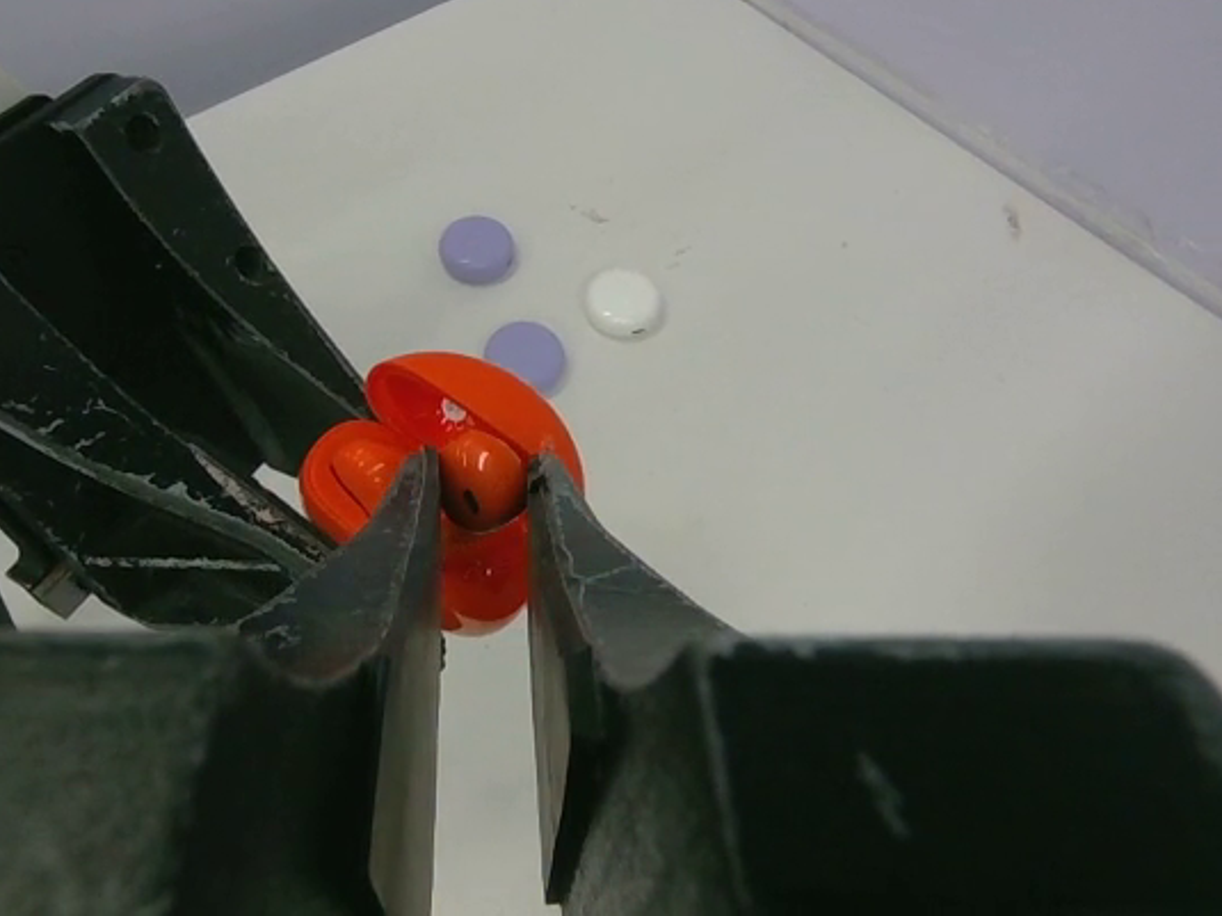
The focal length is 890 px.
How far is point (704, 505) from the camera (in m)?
0.500
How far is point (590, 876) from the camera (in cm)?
7.2
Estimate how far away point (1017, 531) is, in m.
0.492
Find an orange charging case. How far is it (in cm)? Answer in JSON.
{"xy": [425, 396], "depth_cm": 16.0}
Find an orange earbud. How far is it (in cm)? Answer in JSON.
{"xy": [483, 471], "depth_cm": 15.0}
